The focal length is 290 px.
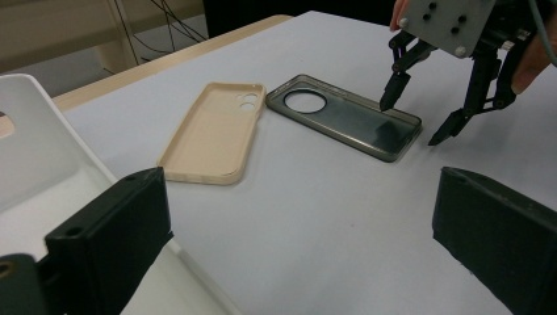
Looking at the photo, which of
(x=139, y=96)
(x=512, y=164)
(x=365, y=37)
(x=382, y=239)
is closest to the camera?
(x=382, y=239)

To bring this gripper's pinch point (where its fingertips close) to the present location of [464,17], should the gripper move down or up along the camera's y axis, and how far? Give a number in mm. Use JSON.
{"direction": "up", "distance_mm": 103}

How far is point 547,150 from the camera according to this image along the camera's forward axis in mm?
287

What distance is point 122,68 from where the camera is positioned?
174.9cm

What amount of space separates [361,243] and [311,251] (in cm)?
3.8

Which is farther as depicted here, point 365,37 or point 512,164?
point 365,37

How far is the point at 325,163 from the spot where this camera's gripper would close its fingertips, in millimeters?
167

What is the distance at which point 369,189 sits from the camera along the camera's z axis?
0.251 meters

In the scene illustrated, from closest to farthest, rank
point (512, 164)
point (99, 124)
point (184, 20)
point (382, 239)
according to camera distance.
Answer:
1. point (382, 239)
2. point (512, 164)
3. point (99, 124)
4. point (184, 20)

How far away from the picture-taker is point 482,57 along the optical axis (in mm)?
223

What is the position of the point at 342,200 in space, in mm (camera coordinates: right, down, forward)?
(54, 36, 243)

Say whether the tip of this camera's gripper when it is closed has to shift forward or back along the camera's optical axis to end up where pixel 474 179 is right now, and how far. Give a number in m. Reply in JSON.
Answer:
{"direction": "back", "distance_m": 0.036}

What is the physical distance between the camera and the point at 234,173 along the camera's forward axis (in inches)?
10.05

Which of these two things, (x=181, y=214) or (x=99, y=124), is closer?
(x=181, y=214)

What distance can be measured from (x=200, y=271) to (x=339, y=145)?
0.223 metres

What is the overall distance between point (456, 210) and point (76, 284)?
0.095m

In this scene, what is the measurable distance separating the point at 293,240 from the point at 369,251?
0.056 meters

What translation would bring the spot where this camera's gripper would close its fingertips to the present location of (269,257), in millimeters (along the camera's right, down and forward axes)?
(-15, 64, 90)

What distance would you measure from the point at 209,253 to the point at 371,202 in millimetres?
136

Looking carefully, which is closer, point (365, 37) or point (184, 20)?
point (365, 37)

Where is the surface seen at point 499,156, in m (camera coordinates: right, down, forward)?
(0.220, -0.001, 0.281)

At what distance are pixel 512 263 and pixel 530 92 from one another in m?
0.420

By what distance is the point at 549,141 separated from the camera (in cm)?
29.7

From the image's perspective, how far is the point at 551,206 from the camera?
0.773 feet

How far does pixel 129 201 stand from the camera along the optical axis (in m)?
0.071

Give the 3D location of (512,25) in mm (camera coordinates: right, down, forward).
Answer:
(166, -94, 200)

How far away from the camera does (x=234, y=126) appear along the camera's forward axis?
12.69 inches
